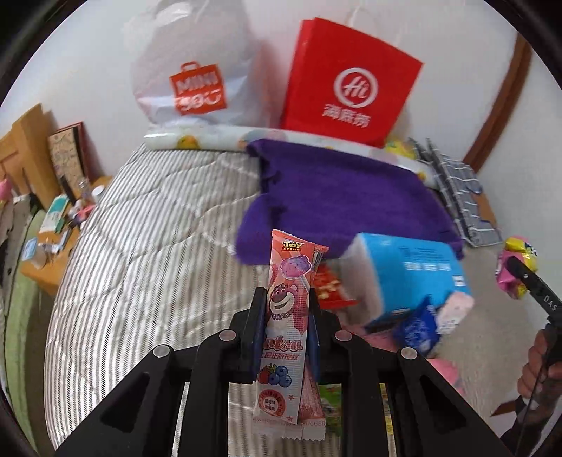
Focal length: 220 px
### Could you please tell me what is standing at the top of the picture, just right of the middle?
It is a red bag with white lettering and a round white logo.

### depth from camera for the point near <411, 274>
179 mm

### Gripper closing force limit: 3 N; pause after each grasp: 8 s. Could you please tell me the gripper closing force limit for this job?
The gripper closing force limit is 3 N.

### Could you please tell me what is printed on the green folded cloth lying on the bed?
The folded cloth on the bed is actually purple, and it looks plain with no print.

### Along the viewing direction, how far away is the grey striped quilt near <140, 266>?
190 mm

### How much farther into the scene does the spot at pixel <402, 234> lie than the spot at pixel <120, 296>?
136 mm

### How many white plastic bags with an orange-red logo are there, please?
Just one

### From where this photo was taken, how far away is the spot at pixel <250, 97>?
304 mm

